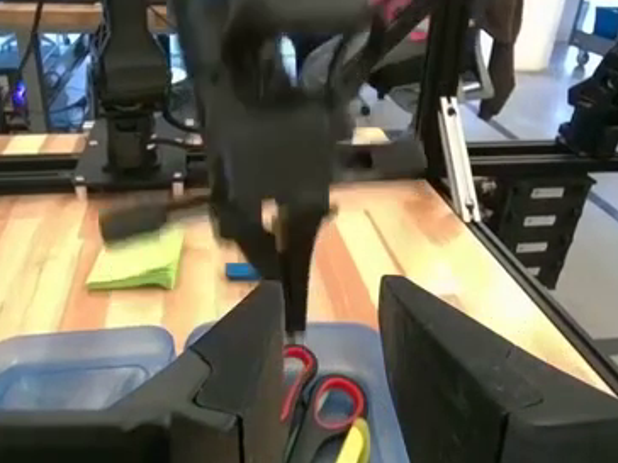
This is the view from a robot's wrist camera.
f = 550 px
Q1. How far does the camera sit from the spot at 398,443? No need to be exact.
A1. approximately 350 mm

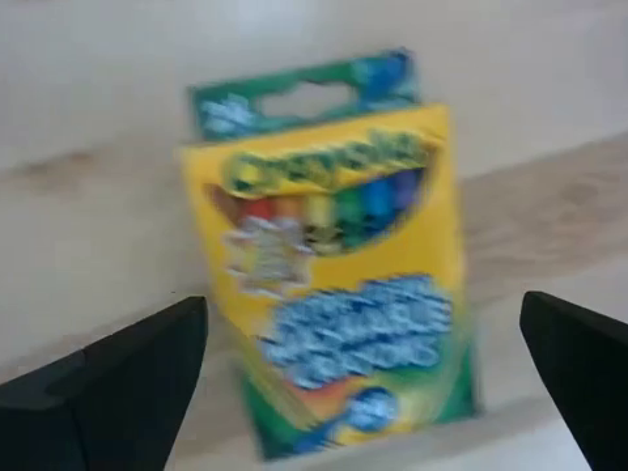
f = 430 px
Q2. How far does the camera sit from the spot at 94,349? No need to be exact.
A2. approximately 75 mm

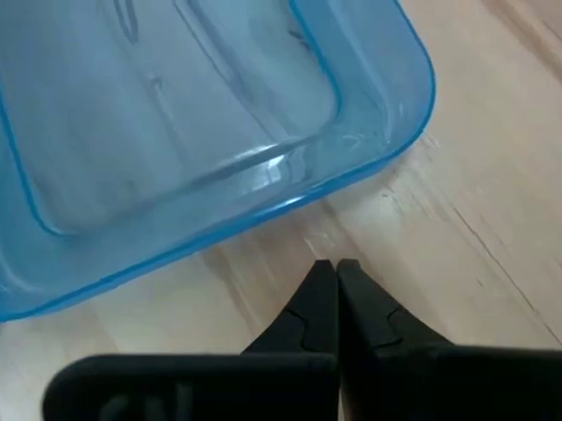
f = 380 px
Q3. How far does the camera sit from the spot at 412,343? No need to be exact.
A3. approximately 60 mm

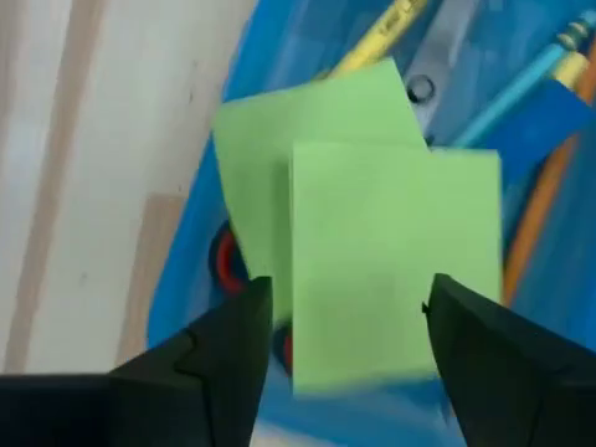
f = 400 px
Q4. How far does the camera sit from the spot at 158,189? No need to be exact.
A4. approximately 165 mm

